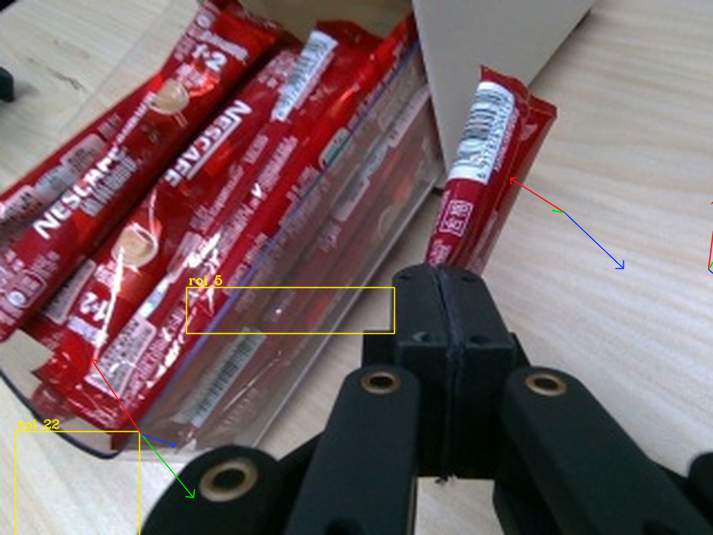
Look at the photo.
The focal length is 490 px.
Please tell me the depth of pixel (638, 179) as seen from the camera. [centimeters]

around 19.0 centimetres

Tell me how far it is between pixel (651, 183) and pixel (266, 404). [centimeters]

around 17.2 centimetres

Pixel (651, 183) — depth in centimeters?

around 18.8 centimetres

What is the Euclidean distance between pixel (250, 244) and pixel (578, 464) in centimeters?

around 10.4 centimetres

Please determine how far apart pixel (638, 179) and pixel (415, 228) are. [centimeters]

around 9.3 centimetres

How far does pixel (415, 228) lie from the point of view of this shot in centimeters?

around 20.9 centimetres

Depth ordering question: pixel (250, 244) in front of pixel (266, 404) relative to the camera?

yes

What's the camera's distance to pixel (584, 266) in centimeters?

around 17.8 centimetres

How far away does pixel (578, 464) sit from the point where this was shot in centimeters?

around 5.3 centimetres

